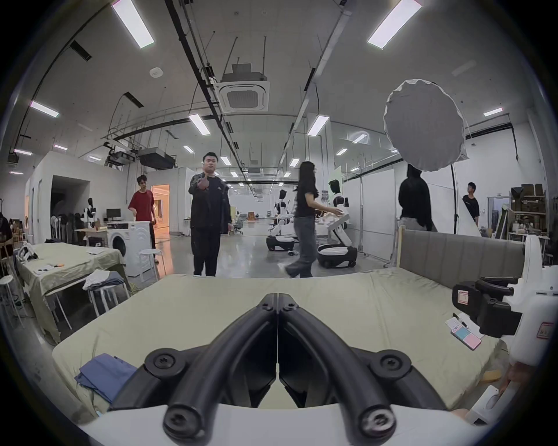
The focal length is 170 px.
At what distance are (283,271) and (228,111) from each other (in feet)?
11.890

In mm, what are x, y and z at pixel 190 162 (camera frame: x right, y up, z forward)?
(-4504, 3142, 7274)

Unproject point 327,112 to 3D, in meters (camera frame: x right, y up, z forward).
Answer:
(2.026, 4.725, 5.771)

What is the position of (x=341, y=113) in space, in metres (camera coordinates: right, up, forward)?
(2.629, 4.712, 5.684)

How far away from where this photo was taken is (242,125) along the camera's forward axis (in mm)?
6749

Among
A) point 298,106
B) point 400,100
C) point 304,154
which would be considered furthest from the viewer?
point 304,154

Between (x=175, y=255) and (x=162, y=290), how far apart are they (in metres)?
3.243

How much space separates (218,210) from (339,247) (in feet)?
7.021

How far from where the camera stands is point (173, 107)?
4040mm

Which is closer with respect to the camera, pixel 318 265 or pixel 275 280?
pixel 275 280

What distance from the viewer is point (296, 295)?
908 millimetres

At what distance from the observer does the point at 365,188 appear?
10.954 feet

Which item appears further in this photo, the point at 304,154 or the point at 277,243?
the point at 304,154

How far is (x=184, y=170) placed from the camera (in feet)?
21.614

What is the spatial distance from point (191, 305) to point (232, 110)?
3871 millimetres

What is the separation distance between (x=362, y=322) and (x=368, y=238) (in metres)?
3.183

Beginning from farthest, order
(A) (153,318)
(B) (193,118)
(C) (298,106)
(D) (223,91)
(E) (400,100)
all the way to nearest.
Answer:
1. (C) (298,106)
2. (B) (193,118)
3. (D) (223,91)
4. (E) (400,100)
5. (A) (153,318)

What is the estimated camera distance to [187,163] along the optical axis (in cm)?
723.5

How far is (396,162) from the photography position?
22.468 ft

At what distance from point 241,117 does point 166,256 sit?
640.3 cm

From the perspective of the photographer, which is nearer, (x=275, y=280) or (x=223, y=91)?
(x=275, y=280)

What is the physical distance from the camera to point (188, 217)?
692.8cm

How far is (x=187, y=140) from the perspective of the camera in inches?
275.86
